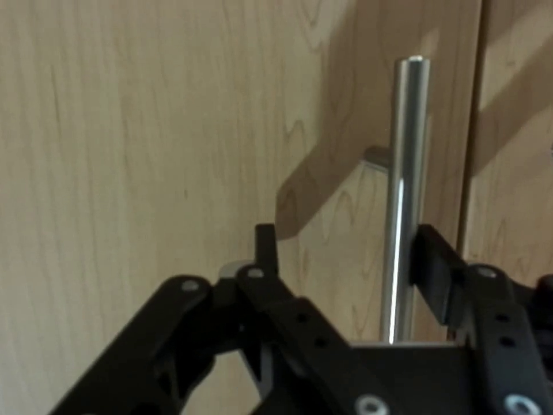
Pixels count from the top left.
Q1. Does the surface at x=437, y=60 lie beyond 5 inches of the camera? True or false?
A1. true

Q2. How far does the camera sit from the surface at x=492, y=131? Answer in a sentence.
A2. The surface at x=492, y=131 appears at a camera distance of 19.2 centimeters.

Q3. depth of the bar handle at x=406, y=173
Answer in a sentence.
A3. The bar handle at x=406, y=173 is at a depth of 15.5 centimeters.

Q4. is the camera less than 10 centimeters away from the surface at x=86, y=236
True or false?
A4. false

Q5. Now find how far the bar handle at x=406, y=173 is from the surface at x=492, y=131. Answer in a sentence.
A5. The Euclidean distance from the surface at x=492, y=131 to the bar handle at x=406, y=173 measures 6.6 centimeters.

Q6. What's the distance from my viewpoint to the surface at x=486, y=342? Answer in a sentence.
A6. The surface at x=486, y=342 lies at roughly 8.9 centimeters from the camera.

